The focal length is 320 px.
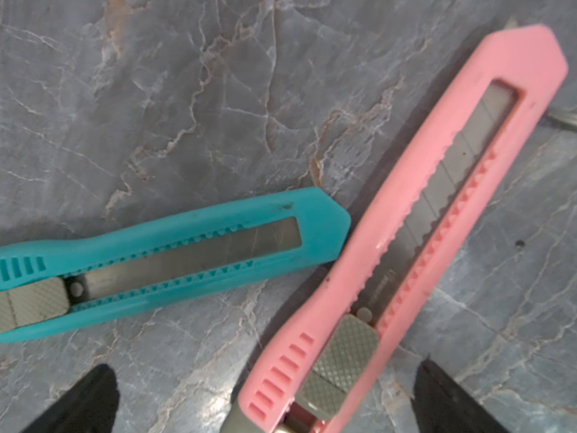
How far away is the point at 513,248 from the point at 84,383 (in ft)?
0.45

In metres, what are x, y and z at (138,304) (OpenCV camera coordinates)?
(-0.055, 0.030, 0.114)

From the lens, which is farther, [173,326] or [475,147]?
[173,326]

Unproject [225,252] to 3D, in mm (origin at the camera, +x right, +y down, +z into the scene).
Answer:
(-24, 12, 119)

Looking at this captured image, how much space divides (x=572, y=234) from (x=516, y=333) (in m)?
0.04

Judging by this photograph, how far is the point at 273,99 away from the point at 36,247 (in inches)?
3.93

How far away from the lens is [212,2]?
0.10 metres

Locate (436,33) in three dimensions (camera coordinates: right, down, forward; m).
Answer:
(0.046, -0.054, 0.104)

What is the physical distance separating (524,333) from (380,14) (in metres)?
0.11

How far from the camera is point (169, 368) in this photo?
128mm

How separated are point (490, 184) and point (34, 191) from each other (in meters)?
0.16

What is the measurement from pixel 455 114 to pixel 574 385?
96 millimetres

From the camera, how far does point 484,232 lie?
114mm

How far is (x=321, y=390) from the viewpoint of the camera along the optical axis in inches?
4.35

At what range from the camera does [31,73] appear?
11.0cm

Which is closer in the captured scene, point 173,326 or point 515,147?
point 515,147

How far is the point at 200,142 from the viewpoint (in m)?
0.11

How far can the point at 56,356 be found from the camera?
0.427 feet

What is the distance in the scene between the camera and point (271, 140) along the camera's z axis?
0.365ft

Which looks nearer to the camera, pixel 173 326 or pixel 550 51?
pixel 550 51

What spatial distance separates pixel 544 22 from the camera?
103 millimetres
